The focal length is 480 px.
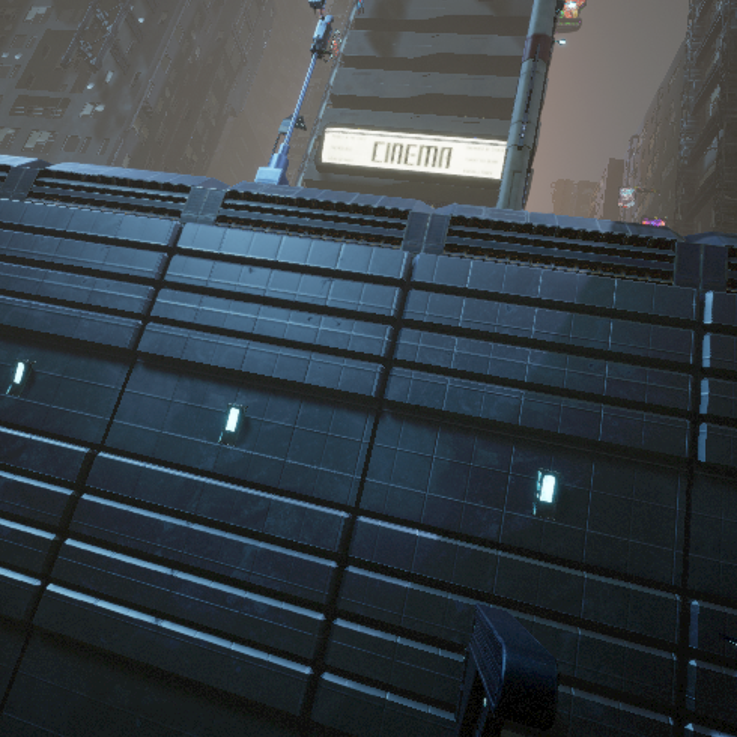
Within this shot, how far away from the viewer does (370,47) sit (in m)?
29.3

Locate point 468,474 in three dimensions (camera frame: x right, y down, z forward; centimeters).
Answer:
(198, 212, 960)

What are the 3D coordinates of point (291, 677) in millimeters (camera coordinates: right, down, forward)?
(-1415, 5625, 8581)

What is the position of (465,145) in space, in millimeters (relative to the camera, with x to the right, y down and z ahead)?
(4966, -11485, 25235)

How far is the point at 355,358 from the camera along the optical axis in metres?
10.7

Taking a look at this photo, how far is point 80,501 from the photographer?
33.2 feet

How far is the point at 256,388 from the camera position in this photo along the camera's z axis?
10.7 m

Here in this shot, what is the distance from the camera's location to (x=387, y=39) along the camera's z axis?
29.3 meters

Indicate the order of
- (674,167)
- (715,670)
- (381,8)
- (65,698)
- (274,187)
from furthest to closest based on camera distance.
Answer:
(674,167), (381,8), (274,187), (65,698), (715,670)

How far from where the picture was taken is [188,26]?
38.5m

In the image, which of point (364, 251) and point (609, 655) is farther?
point (364, 251)

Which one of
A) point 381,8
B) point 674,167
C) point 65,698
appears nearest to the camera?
point 65,698

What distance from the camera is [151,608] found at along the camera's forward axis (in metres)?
9.25

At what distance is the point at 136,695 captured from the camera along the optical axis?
896cm

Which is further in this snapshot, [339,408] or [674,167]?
[674,167]

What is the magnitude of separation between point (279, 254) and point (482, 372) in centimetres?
551

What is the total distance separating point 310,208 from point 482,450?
7.54 meters

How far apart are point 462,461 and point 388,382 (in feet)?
7.22

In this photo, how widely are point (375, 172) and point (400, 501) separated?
20.8 meters

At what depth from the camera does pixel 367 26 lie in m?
30.6

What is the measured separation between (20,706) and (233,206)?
39.9 feet

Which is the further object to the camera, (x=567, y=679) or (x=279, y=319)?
(x=279, y=319)

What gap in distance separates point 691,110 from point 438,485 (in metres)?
34.3
